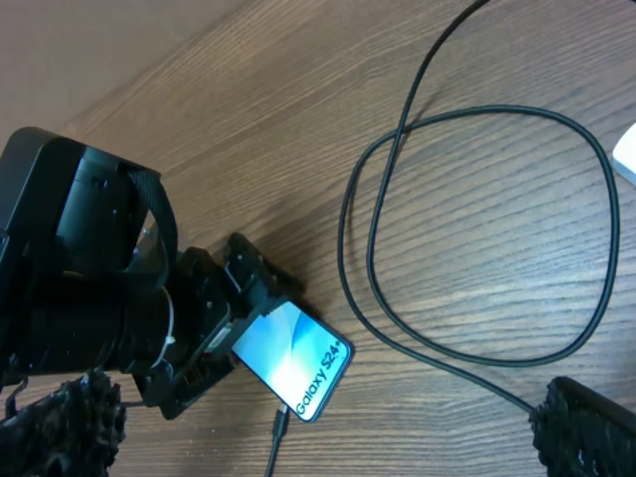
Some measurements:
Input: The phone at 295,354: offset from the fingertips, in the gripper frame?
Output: Left by 3.4 centimeters, down by 16.7 centimeters and forward by 21.6 centimeters.
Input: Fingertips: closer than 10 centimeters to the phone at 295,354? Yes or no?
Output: No.
